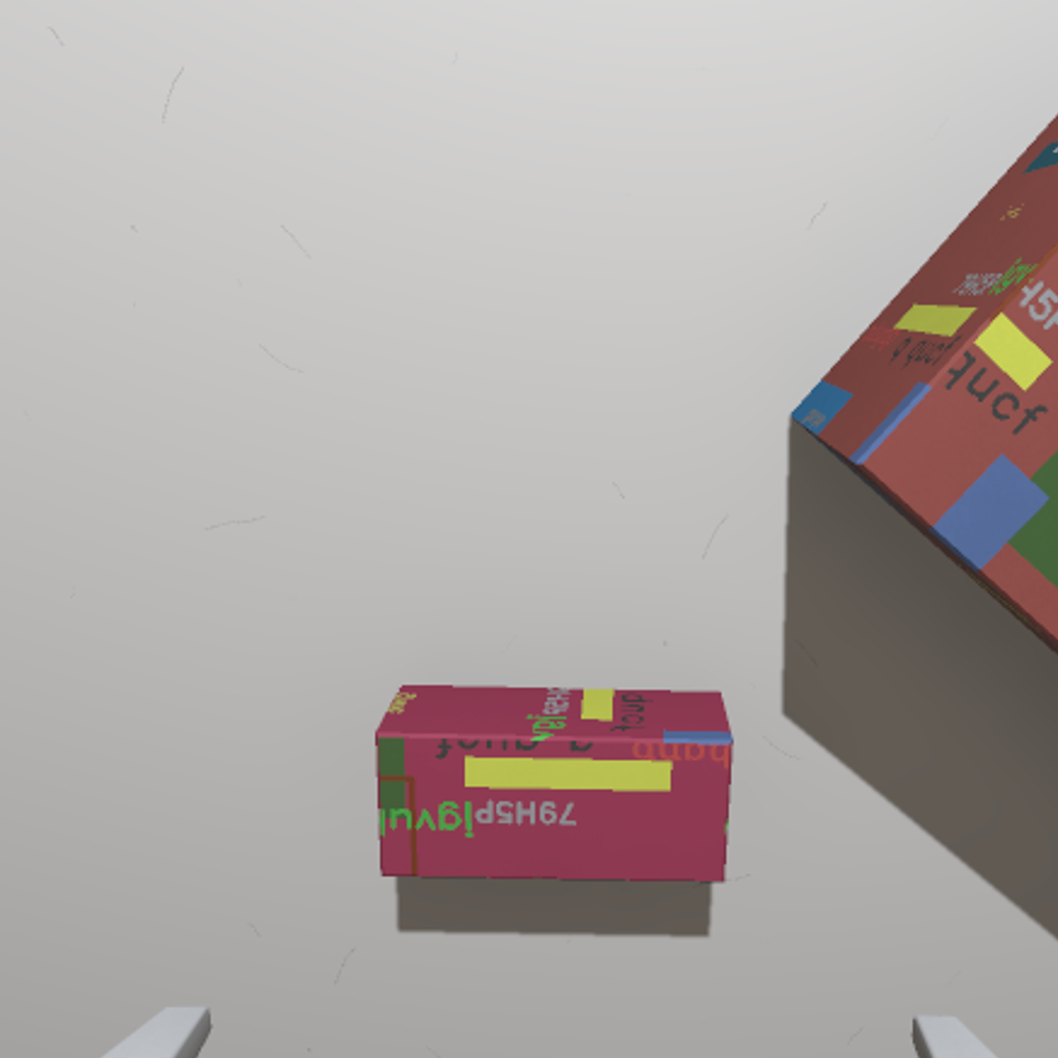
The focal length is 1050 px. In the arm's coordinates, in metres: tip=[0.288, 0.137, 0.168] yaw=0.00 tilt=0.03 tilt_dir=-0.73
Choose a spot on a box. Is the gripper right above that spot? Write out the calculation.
Box: pixel (553, 783)
Going straight down, the gripper lands at: (582, 750)
Offset right in the image ≈ -0.007 m
Offset up in the image ≈ -0.008 m
Image right, in the arm's axes = (cos(yaw), sin(yaw)) = (cos(0.00), sin(0.00)) = (1.000, 0.000)
Image up, in the arm's axes = (-sin(yaw), cos(yaw)) = (0.000, 1.000)
Move = offset right × image right + offset up × image up = -0.007 × (1.000, 0.000) + (-0.008) × (0.000, 1.000) = (-0.007, -0.008) m
New position = tip + move = (0.288, 0.137) + (-0.007, -0.008) = (0.281, 0.129) m
Distance to move = √((-0.007)² + (-0.008)²) = 0.011 m
Lined up (within 0.02 m)? 0.011 < 0.02, so yes
